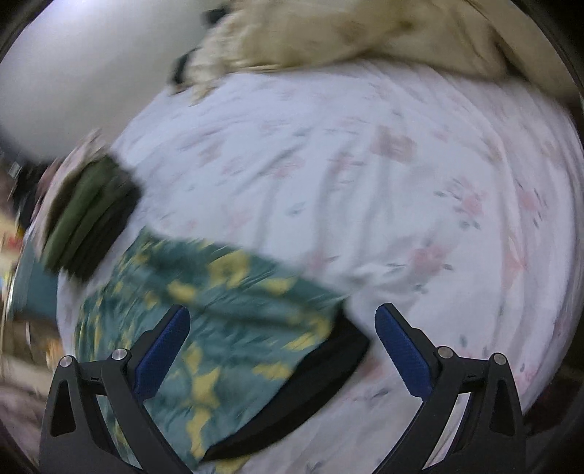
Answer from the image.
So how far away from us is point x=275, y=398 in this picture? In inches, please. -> 6.0 inches.
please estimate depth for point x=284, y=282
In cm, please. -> 16.6 centimetres.
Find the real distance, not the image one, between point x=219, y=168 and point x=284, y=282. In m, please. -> 0.234 metres.
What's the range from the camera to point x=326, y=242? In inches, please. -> 7.6 inches.
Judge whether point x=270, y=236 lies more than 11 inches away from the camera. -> Nope.
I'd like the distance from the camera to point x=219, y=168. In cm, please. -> 32.2 centimetres.
